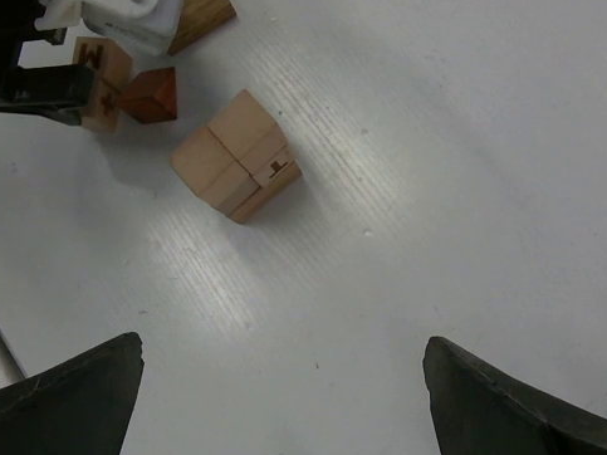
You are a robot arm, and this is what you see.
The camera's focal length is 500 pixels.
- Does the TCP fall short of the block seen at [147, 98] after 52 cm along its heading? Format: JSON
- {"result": false}
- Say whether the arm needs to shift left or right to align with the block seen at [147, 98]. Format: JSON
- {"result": "left"}
